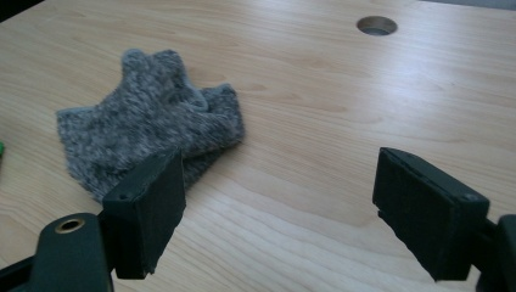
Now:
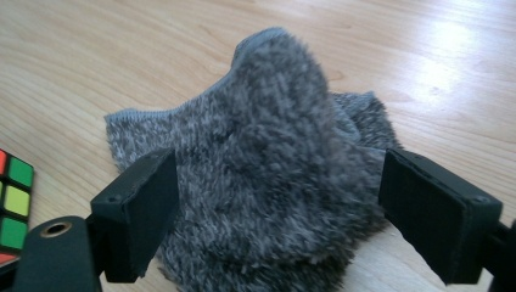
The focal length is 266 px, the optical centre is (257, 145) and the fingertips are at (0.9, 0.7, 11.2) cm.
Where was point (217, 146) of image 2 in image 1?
[114, 117]
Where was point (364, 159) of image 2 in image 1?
[192, 116]
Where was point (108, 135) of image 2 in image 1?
[57, 124]
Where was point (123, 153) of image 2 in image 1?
[64, 131]
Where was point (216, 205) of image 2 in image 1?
[106, 144]
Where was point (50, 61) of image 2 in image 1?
[23, 85]
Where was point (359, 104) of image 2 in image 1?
[217, 91]
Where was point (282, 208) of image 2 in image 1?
[136, 139]
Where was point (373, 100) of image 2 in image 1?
[225, 88]
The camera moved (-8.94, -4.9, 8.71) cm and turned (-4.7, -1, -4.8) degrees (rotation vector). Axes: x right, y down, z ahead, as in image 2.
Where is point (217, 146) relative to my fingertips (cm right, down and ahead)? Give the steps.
Same point in image 1: (114, 117)
Lens distortion: small
Corrected for the turn = (114, 117) rotated by (4.7, 1, 4.8) degrees = (122, 83)
Disparity in x = 122 - 217 = -95 px
Pixels from centre = 122 - 257 = -135 px
Depth = (focal length · move right - pixels from centre · move ahead) / disparity = (266 · (-8.94) - (-135) · 8.71) / (-95) = (-2378.04 - (-1175.85)) / (-95) = -1202.19 / (-95) = 12.7 cm
Right of the camera = (x - centre x) · depth / focal length = (217 - 257) · 12.7 / 266 = -1.9 cm
Down from the camera = (y - centre y) · depth / focal length = (146 - 145) · 12.7 / 266 = 0.0 cm
From the fingertips = (right, down, depth) - fingertips = (-1.9, 0.0, 12.7) - (0.9, 0.7, 11.2) = (-2.8, -0.7, 1.5) cm
If I closed now, would that point be between the fingertips? maybe
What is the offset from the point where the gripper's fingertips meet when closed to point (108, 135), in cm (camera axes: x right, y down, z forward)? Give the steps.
Same point in image 1: (57, 124)
Lens distortion: small
Corrected for the turn = (57, 124) rotated by (4.7, 1, 4.8) degrees = (65, 86)
Disparity in y = 86 - 135 = -49 px
Pixels from centre = 86 - 145 = -59 px
Depth = (focal length · move down - pixels from centre · move ahead) / disparity = (266 · (-4.9) - (-59) · 8.71) / (-49) = (-1303.4 - (-513.89)) / (-49) = -789.51 / (-49) = 16.1 cm
Right of the camera = (x - centre x) · depth / focal length = (108 - 257) · 16.1 / 266 = -9.0 cm
Down from the camera = (y - centre y) · depth / focal length = (135 - 145) · 16.1 / 266 = -0.6 cm
From the fingertips = (right, down, depth) - fingertips = (-9.0, -0.6, 16.1) - (0.9, 0.7, 11.2) = (-9.9, -1.3, 4.9) cm
If I closed now, would that point be between the fingertips? no
